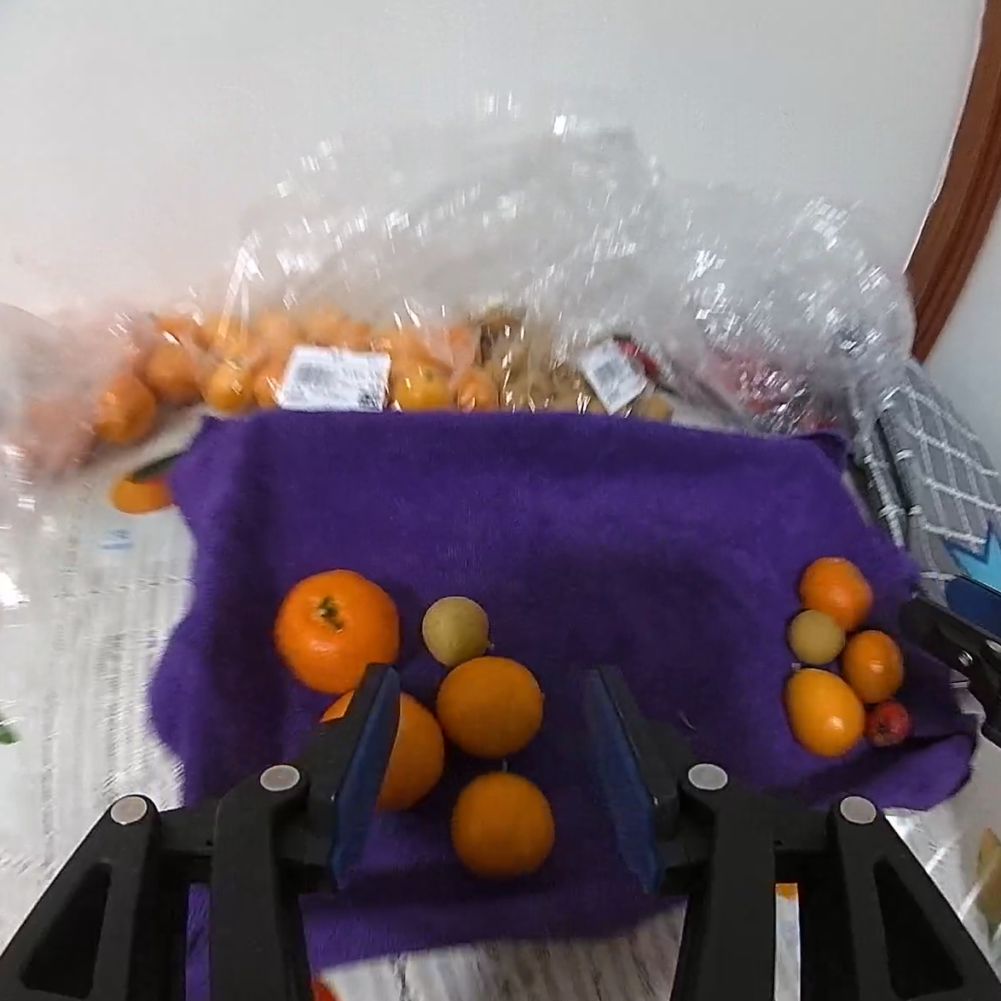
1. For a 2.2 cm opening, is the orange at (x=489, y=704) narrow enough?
Nope
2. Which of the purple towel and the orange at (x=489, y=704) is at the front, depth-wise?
The orange
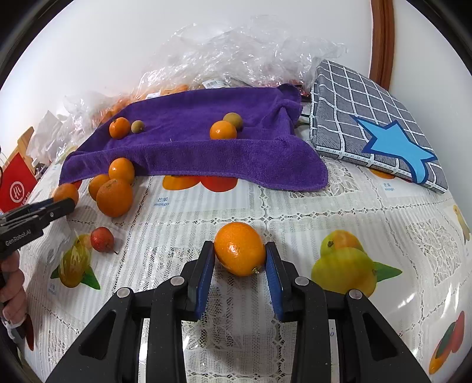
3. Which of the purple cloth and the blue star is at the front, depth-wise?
The purple cloth
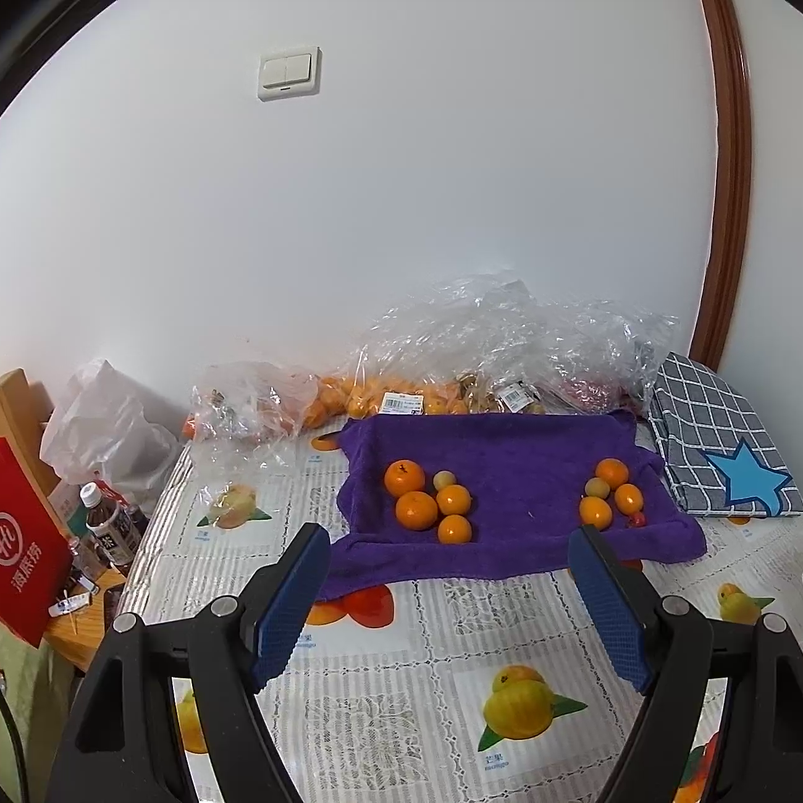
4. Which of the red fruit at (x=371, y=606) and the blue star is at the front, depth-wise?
The red fruit
